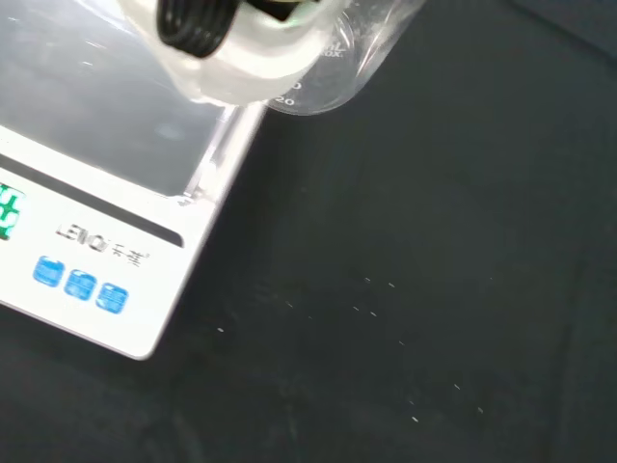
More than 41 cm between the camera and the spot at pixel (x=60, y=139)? no
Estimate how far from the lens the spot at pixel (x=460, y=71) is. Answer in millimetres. It's 441 mm away.
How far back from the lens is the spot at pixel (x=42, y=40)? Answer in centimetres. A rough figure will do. It's roughly 29 cm from the lens.
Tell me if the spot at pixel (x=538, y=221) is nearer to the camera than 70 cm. yes
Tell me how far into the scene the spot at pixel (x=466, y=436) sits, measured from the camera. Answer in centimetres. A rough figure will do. 36 cm or so.
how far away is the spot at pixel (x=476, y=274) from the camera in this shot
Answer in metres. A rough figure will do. Depth: 0.40 m.
